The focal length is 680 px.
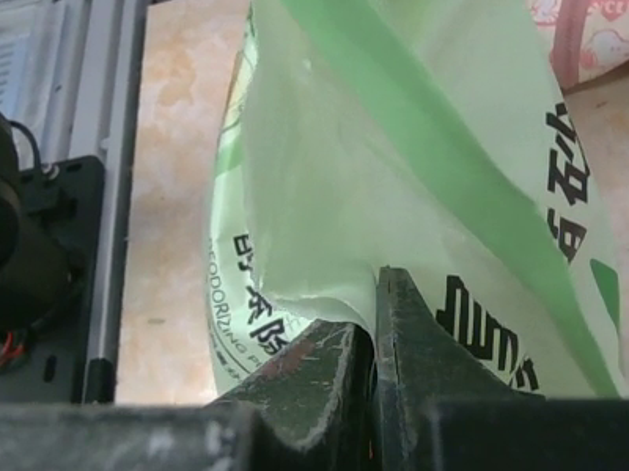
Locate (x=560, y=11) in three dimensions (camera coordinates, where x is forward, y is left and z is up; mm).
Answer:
(378, -145, 132)

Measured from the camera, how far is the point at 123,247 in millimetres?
456

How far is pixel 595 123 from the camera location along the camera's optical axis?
405 millimetres

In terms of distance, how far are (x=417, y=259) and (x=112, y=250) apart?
34.6cm

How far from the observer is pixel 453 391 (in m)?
0.081

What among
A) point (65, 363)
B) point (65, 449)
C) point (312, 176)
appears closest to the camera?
point (65, 449)

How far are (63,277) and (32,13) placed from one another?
0.299 meters

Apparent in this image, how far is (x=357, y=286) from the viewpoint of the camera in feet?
0.425

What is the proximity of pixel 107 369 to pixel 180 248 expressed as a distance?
8.2 centimetres

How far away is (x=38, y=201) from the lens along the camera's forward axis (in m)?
0.472

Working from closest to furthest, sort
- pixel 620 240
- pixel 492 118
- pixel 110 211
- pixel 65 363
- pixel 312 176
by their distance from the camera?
1. pixel 312 176
2. pixel 492 118
3. pixel 620 240
4. pixel 65 363
5. pixel 110 211

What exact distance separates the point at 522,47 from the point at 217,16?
42.5 centimetres

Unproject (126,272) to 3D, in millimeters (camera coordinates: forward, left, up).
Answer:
(445, 115, -22)

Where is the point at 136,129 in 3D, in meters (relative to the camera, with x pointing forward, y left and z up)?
(0.508, 0.127, 0.078)

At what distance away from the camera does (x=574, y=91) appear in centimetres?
42.0

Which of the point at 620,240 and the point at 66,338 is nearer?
the point at 620,240

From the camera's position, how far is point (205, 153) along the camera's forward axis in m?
0.479

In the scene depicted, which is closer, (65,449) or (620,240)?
(65,449)

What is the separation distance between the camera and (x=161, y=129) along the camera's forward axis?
1.643ft

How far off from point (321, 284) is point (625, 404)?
9.9 cm

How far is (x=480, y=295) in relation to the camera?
14.1 centimetres

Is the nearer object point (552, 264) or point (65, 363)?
point (552, 264)

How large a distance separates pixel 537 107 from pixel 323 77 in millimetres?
66
